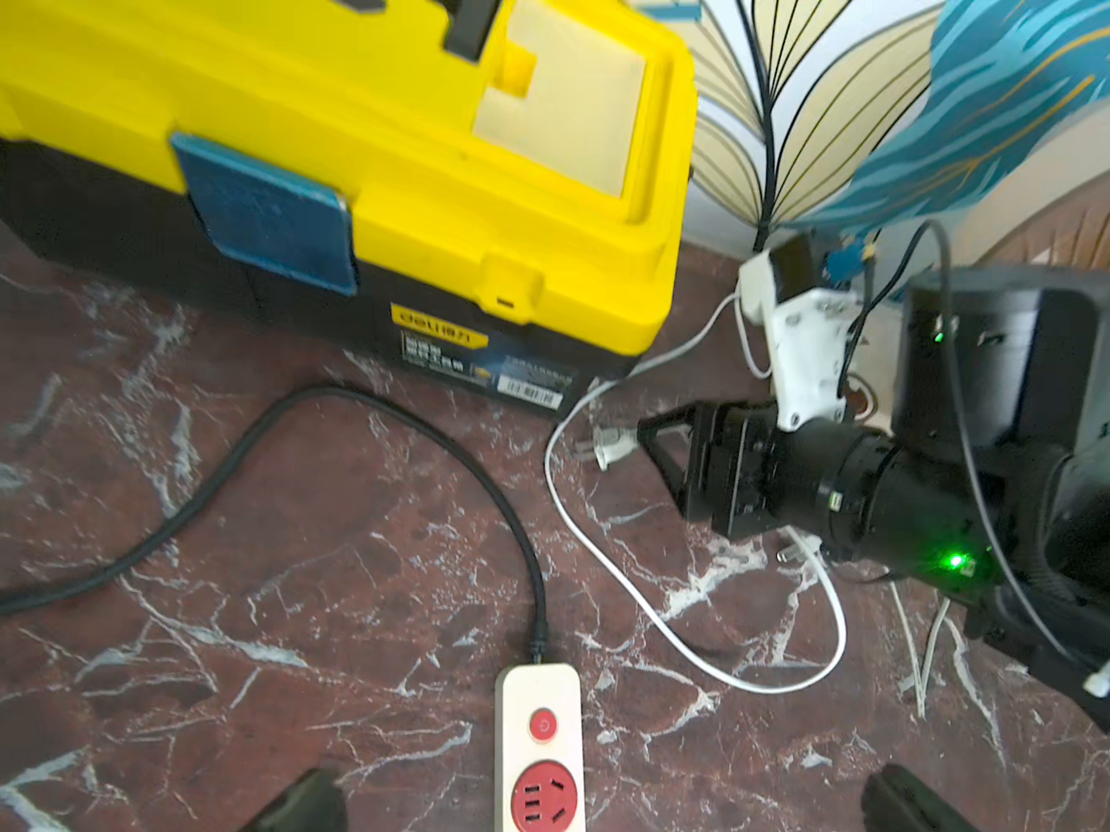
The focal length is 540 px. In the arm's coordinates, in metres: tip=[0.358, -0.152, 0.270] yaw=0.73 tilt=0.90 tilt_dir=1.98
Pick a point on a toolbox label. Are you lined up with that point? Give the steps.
Toolbox label: at (443, 332)
Going straight down, the gripper lands at: (447, 731)
Error right in the image ≈ -0.029 m
Error up in the image ≈ 0.200 m
Image right, in the arm's axes = (cos(yaw), sin(yaw)) = (cos(0.73), sin(0.73)) = (0.745, 0.667)
Image up, in the arm's axes = (-sin(yaw), cos(yaw)) = (-0.667, 0.745)
Move = error right × image right + error up × image up = -0.029 × (0.745, 0.667) + 0.200 × (-0.667, 0.745) = (-0.155, 0.130) m
New position = tip + move = (0.358, -0.152) + (-0.155, 0.130) = (0.203, -0.022) m
Length of the move = √((-0.155)² + 0.130²) = 0.202 m
Lined up (within 0.02 m)? 0.202 ≥ 0.02, so no
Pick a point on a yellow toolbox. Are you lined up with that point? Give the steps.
Yellow toolbox: at (331, 126)
Going straight down, the gripper lands at: (447, 731)
Error right in the image ≈ -0.080 m
Error up in the image ≈ 0.204 m
Image right, in the arm's axes = (cos(yaw), sin(yaw)) = (cos(0.73), sin(0.73)) = (0.745, 0.667)
Image up, in the arm's axes = (-sin(yaw), cos(yaw)) = (-0.667, 0.745)
Move = error right × image right + error up × image up = -0.080 × (0.745, 0.667) + 0.204 × (-0.667, 0.745) = (-0.196, 0.099) m
New position = tip + move = (0.358, -0.152) + (-0.196, 0.099) = (0.162, -0.053) m
Length of the move = √((-0.196)² + 0.099²) = 0.220 m
Lined up (within 0.02 m)? 0.220 ≥ 0.02, so no
